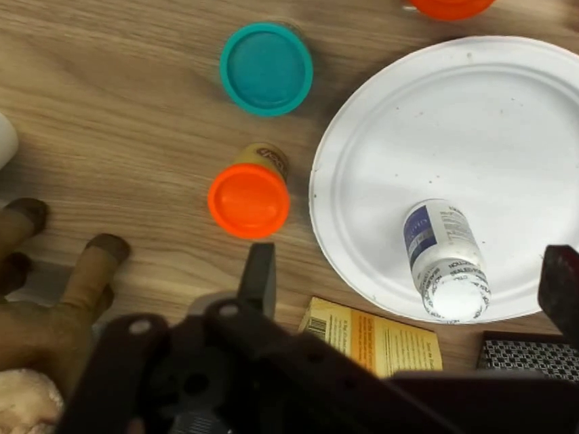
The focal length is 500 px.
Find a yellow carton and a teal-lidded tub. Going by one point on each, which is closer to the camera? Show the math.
Yellow carton: at (365, 339), depth ~ 38.5 cm
Teal-lidded tub: at (266, 68), depth ~ 27.3 cm
Compare the depths: 27.3 < 38.5
Closer to the camera: teal-lidded tub
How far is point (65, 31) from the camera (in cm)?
32.2
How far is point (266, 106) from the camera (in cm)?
28.2
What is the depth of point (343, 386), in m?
0.084
